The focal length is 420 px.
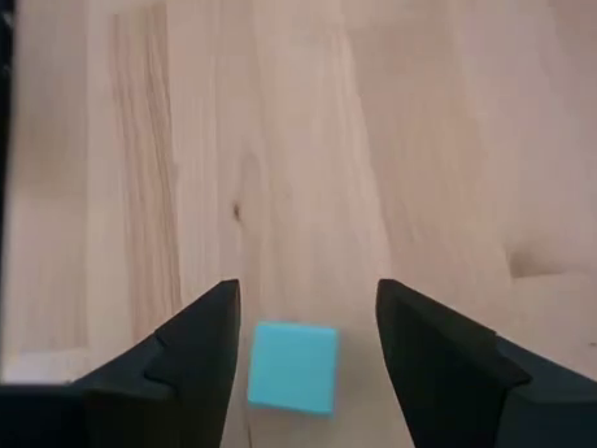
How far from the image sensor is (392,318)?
0.304 ft

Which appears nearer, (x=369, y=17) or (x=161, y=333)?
(x=161, y=333)

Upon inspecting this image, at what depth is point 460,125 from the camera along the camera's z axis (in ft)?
0.630

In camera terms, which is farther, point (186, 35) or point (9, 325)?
point (186, 35)

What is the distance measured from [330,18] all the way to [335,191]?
94 mm

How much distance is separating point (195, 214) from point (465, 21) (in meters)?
0.158

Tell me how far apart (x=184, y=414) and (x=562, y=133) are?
0.193 metres

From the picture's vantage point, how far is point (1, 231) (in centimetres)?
20.1

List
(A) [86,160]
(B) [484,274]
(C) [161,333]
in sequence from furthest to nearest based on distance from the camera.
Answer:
(A) [86,160] > (B) [484,274] > (C) [161,333]

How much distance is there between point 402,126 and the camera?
0.637ft

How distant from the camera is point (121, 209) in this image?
19.6 centimetres

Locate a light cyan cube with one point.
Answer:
(293, 368)

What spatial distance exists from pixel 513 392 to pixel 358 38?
0.191 meters

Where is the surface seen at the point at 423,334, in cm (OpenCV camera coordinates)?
(2.3, 2.0, 8.0)

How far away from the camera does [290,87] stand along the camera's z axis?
20.6 cm

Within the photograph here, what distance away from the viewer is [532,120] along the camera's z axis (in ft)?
0.623

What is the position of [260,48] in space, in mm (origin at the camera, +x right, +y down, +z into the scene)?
(-20, -90, 214)

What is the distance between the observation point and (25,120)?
214mm
